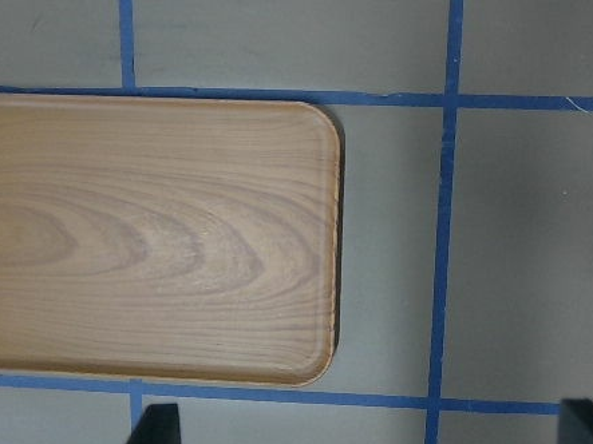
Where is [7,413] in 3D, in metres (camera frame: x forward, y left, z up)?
(0.537, 0.243, -0.161)

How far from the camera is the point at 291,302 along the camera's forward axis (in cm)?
49.4

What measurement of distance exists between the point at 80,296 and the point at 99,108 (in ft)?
0.497

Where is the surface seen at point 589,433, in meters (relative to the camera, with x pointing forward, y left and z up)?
(0.130, -0.062, -0.045)

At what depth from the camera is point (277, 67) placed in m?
0.459

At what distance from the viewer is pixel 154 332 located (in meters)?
0.510

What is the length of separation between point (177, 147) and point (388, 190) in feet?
0.543

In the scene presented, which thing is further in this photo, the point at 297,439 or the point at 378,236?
the point at 297,439

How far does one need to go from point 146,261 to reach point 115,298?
4.1 centimetres

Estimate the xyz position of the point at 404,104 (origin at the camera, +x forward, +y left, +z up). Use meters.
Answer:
(0.456, -0.081, 0.087)

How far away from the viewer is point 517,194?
461 mm

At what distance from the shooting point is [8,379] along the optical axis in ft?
1.741

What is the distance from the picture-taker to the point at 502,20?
1.434 feet

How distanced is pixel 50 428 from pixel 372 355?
279mm

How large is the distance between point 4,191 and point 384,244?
11.89 inches

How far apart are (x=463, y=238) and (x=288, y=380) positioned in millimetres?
180

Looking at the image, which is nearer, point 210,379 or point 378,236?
point 378,236

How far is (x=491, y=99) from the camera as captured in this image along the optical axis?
44.9 cm

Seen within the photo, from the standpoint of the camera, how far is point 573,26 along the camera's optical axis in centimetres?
43.3

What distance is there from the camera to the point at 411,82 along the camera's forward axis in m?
0.452
